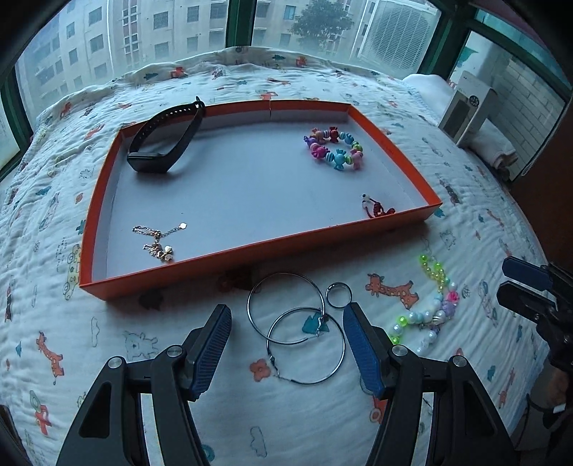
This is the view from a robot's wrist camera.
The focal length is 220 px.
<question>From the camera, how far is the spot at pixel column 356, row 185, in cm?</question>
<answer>20.0 centimeters or so.</answer>
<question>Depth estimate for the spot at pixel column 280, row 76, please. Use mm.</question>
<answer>It's 328 millimeters away.</answer>
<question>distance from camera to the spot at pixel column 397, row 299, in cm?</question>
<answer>Roughly 14.9 centimeters.</answer>
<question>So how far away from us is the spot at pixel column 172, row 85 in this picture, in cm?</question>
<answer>About 28.0 centimeters.</answer>
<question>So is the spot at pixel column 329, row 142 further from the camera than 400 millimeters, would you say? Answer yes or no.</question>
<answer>No</answer>
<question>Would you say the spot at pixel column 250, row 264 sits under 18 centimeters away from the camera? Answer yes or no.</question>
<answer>Yes</answer>
